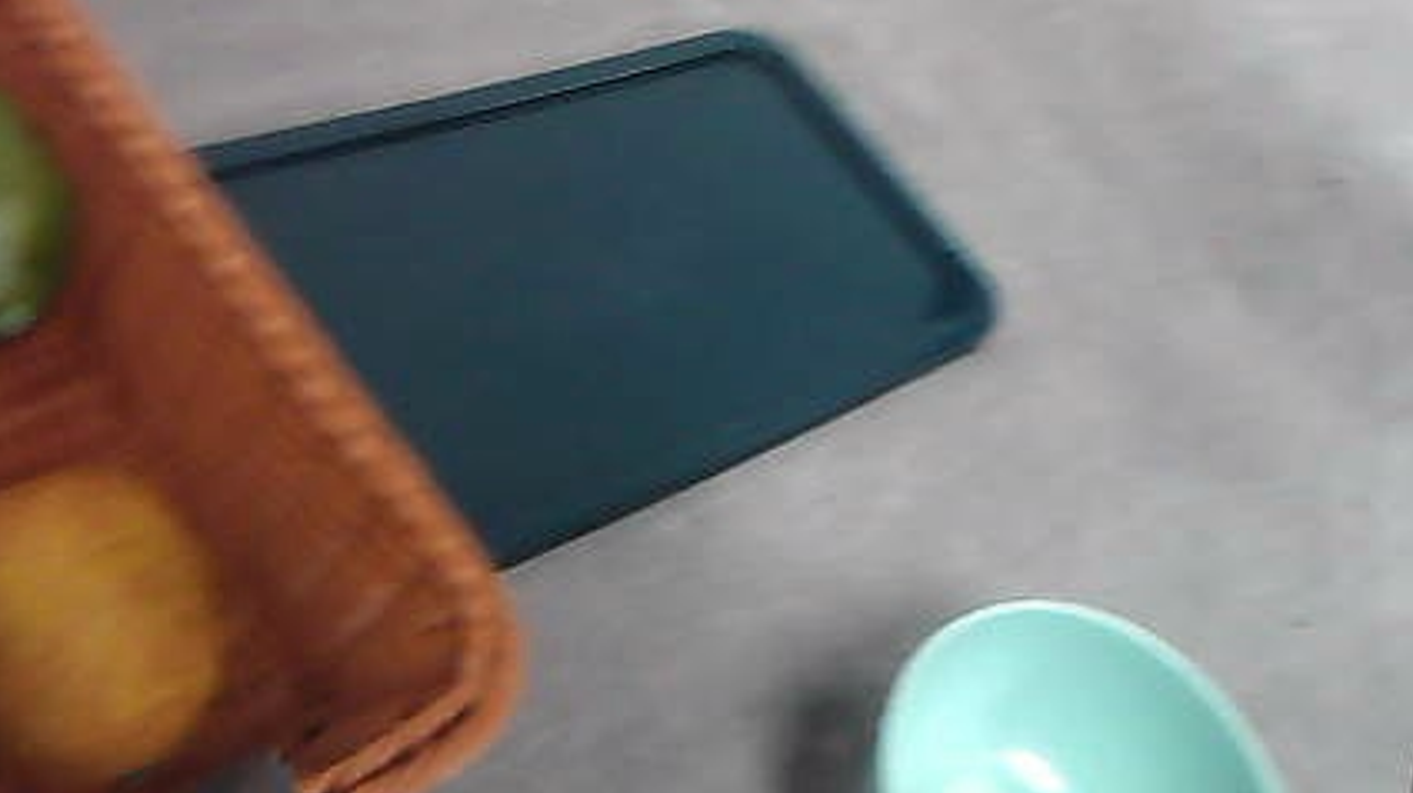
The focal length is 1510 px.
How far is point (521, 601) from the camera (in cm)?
42.7
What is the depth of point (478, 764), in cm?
39.4
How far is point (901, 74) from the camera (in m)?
0.636
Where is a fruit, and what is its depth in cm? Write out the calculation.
Location: (84, 614)
Endpoints: (36, 482), (132, 769)
Span in the image = √((132 - 36)² + (769 - 482)²) = 303 px
Physical span ≈ 6.6 cm
Depth = focal length × physical span / span in the image = 1510 × 6.6 / 303 = 32.9 cm
